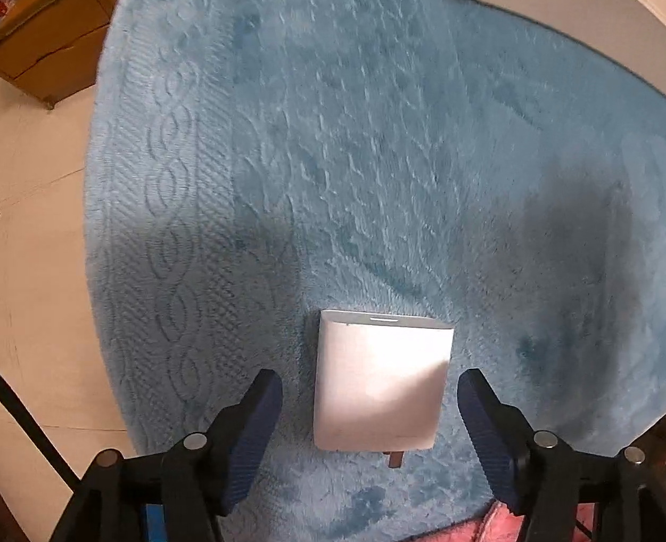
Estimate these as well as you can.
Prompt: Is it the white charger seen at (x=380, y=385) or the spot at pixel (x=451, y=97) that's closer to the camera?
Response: I'd say the white charger seen at (x=380, y=385).

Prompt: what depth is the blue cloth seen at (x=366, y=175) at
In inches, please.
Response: The depth is 5.9 in.

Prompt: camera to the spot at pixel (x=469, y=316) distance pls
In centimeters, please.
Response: About 15.5 cm.

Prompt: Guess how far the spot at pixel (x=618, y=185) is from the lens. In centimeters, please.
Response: I'd say 16.8 cm.

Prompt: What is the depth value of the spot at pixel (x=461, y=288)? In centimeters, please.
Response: About 15.5 cm.

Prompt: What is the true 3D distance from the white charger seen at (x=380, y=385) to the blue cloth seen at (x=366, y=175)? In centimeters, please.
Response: Around 9.4 cm, point to point.

